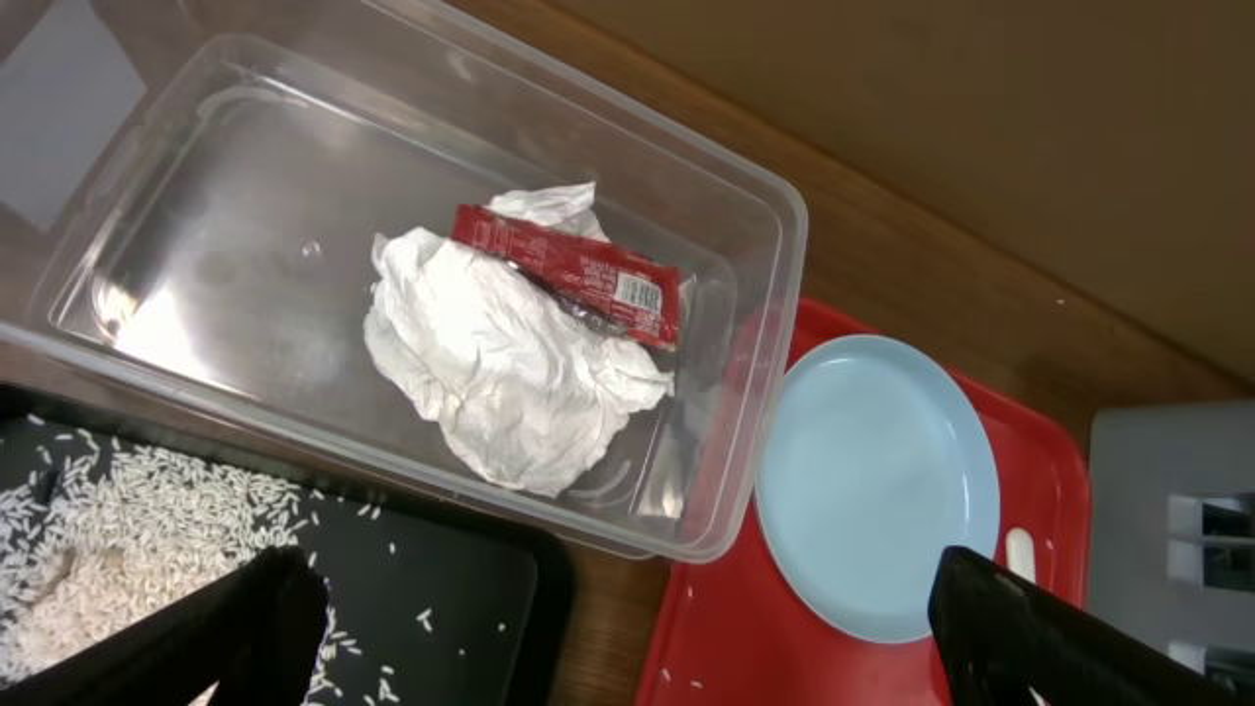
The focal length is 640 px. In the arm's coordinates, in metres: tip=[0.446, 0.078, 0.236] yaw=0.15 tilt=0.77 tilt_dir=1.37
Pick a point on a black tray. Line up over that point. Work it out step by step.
Black tray: pixel (477, 567)
Where the gripper would land: (468, 538)
Error right in the picture ≈ 0.006 m
Error up in the picture ≈ -0.014 m
Picture right, in the arm's axes = (cos(yaw), sin(yaw)) = (cos(0.15), sin(0.15)) = (0.989, 0.149)
Picture up, in the arm's axes = (-sin(yaw), cos(yaw)) = (-0.149, 0.989)
Move = error right × picture right + error up × picture up = 0.006 × (0.989, 0.149) + (-0.014) × (-0.149, 0.989) = (0.008, -0.013) m
Goal = tip + move = (0.446, 0.078) + (0.008, -0.013) = (0.454, 0.065) m
Distance to move = √(0.008² + (-0.013)²) = 0.015 m
Lined up before moving (within 0.02 m)? 0.015 < 0.02, so yes
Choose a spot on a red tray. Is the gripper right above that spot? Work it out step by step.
Red tray: pixel (748, 650)
Where the gripper would land: (468, 538)
Error right in the picture ≈ 0.157 m
Error up in the picture ≈ -0.059 m
Picture right, in the arm's axes = (cos(yaw), sin(yaw)) = (cos(0.15), sin(0.15)) = (0.989, 0.149)
Picture up, in the arm's axes = (-sin(yaw), cos(yaw)) = (-0.149, 0.989)
Move = error right × picture right + error up × picture up = 0.157 × (0.989, 0.149) + (-0.059) × (-0.149, 0.989) = (0.164, -0.035) m
Goal = tip + move = (0.446, 0.078) + (0.164, -0.035) = (0.610, 0.043) m
Distance to move = √(0.164² + (-0.035)²) = 0.168 m
Lined up (within 0.02 m)? 0.168 ≥ 0.02, so no
